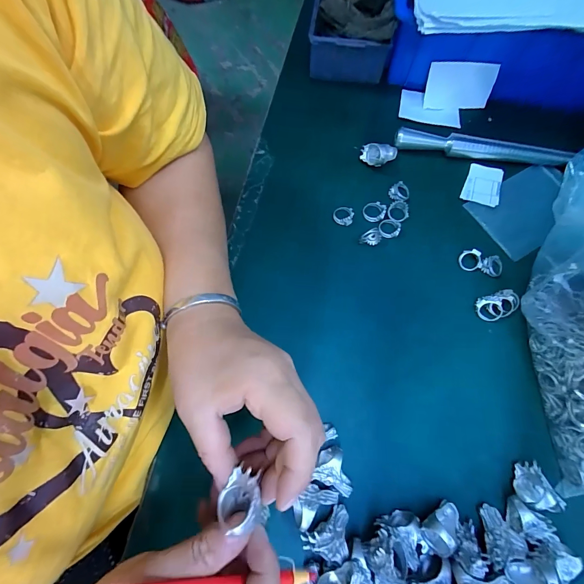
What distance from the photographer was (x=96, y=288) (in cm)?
15.8

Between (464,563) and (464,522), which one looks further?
(464,522)

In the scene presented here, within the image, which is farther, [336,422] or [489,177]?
[489,177]

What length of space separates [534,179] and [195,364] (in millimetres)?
400

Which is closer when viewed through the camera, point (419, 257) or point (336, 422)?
point (336, 422)

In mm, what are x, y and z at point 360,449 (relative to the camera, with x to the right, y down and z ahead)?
(58, 134, 273)

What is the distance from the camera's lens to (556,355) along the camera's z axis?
0.884 ft

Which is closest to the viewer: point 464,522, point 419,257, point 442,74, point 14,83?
point 14,83

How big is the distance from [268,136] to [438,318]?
0.278m

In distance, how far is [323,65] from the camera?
385mm

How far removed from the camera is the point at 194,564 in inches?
6.48

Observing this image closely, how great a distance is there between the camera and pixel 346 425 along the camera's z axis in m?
0.280

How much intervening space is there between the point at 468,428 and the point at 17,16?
372 mm

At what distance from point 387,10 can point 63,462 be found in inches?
19.12

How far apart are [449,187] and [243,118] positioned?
45.96 inches

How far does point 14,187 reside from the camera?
0.398ft

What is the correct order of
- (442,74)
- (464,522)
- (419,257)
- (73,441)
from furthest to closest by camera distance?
(442,74)
(419,257)
(464,522)
(73,441)

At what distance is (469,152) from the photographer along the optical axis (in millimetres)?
357

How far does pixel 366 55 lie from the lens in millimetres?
364

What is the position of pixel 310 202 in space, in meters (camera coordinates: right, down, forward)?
(0.020, -0.098, 0.353)

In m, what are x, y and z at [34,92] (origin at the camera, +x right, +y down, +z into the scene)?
(-0.101, -0.078, 0.126)

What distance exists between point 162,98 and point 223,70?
1.634 m

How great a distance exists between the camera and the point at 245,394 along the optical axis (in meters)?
0.167
